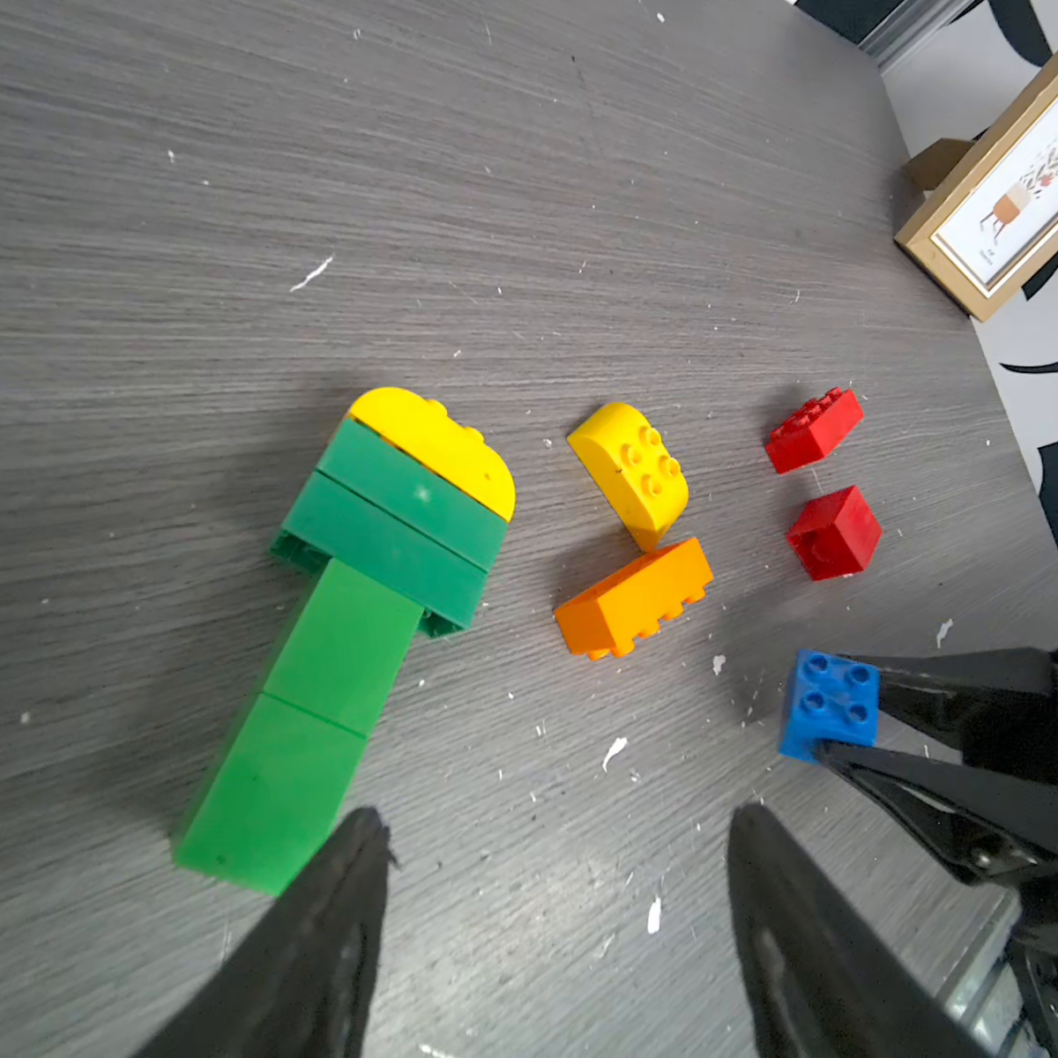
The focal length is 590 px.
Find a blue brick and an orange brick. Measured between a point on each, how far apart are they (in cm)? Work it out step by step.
Blue brick: pixel (835, 685), depth ~ 25.0 cm
Orange brick: pixel (659, 585), depth ~ 23.8 cm
Offset across the image ~ 8.6 cm
Depth offset = 25.0 - 23.8 = 1.2 cm
Distance = sqrt(offset across the image**2 + depth offset**2) = sqrt(8.6**2 + 1.2**2) = 8.7 cm
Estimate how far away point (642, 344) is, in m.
0.320
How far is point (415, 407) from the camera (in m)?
0.197
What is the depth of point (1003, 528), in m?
0.523
